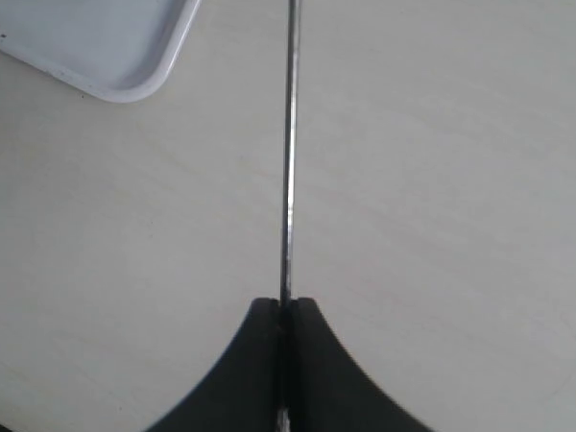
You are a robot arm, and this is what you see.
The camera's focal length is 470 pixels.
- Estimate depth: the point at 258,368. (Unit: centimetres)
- The point at 258,368 sits about 8.4cm away.
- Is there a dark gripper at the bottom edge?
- Yes, a dark gripper shows at the bottom edge.
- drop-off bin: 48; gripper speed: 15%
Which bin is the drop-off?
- The drop-off bin is 48.
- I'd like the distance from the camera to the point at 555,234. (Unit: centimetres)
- Around 23.6cm.
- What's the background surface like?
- It's a plain, pale, greyish-beige flat surface.
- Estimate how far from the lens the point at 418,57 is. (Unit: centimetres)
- It's roughly 23.8cm from the lens.
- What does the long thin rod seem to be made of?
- Shiny metal
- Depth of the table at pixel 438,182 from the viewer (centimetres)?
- The camera is 24.2cm from the table at pixel 438,182.
